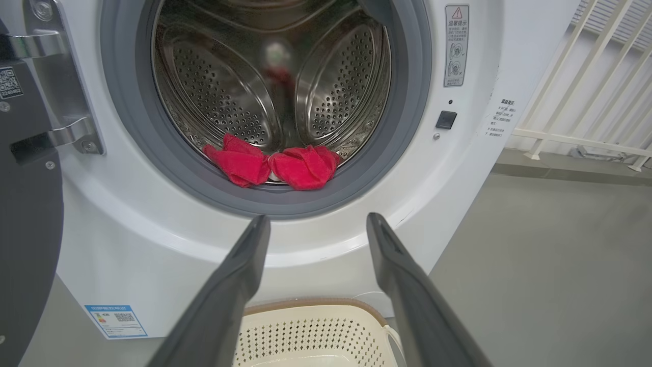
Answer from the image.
The real-world distance between the perforated basket near x=322, y=333 and the red cloth near x=304, y=166 is approximately 34.4 cm.
The true length of the red cloth near x=304, y=166, not its pixel size, is 10.1 cm.
Between the perforated basket near x=322, y=333 and the red cloth near x=304, y=166, the one that lies farther from the camera is the perforated basket.
